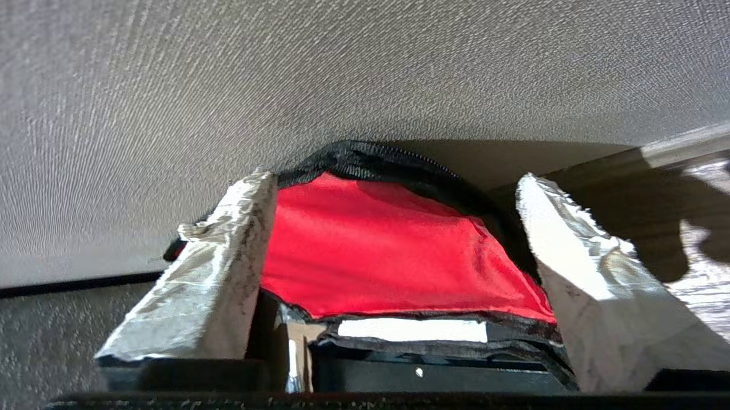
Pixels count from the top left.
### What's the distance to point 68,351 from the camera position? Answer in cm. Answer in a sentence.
Point 68,351 is at a depth of 52.7 cm.

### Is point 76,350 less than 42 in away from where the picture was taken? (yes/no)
yes

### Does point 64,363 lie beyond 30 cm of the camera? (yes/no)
yes

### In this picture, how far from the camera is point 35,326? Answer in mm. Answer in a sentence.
In this image, the depth of point 35,326 is roughly 512 mm.

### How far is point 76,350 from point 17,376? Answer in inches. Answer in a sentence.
From point 76,350 to point 17,376 it is 2.5 in.

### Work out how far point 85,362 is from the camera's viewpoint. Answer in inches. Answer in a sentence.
Point 85,362 has a depth from the camera of 21.1 in.

